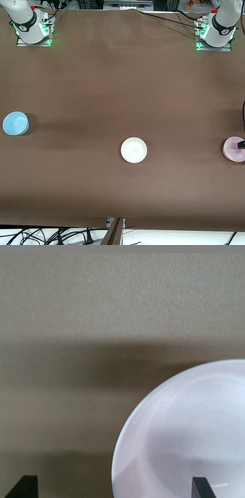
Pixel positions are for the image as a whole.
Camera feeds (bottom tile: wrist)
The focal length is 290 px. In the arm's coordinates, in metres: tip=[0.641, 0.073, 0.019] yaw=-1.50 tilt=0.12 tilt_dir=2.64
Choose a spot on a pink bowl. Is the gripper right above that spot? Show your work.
Pink bowl: pixel (232, 448)
Where the gripper would land: (115, 485)
Gap right in the picture: about 0.072 m
Gap up in the picture: about 0.010 m
Picture right, in the arm's axes = (cos(yaw), sin(yaw)) = (cos(-1.50), sin(-1.50)) = (0.071, -0.997)
Picture up, in the arm's axes = (-sin(yaw), cos(yaw)) = (0.997, 0.071)
Move = gap right * picture right + gap up * picture up = 0.072 * (0.071, -0.997) + 0.010 * (0.997, 0.071) = (0.015, -0.071) m
Target = tip + move = (0.641, 0.073) + (0.015, -0.071) = (0.656, 0.002) m
Distance to move = sqrt(0.015^2 + (-0.071)^2) = 0.073 m
Lined up (within 0.02 m)? 0.073 >= 0.02, so no
